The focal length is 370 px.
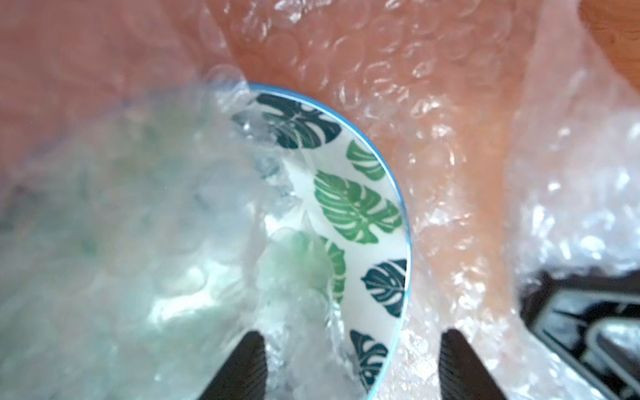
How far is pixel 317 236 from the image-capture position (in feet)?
0.548

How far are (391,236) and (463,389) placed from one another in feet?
0.281

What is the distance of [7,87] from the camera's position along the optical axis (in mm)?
105

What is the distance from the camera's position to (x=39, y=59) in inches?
4.16

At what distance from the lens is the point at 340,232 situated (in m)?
0.165

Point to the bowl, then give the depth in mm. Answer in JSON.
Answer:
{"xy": [363, 208], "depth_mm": 158}

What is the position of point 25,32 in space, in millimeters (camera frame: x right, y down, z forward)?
(-80, -43, 102)

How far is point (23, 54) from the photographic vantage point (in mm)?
103

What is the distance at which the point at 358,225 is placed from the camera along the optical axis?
162 millimetres

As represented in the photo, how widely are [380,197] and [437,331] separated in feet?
0.413

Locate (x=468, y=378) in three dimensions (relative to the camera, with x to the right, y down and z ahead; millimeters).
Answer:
(30, 33, 80)

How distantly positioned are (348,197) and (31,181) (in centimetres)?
10.5

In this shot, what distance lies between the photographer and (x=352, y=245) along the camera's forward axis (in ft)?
0.546

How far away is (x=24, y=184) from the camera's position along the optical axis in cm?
11.5
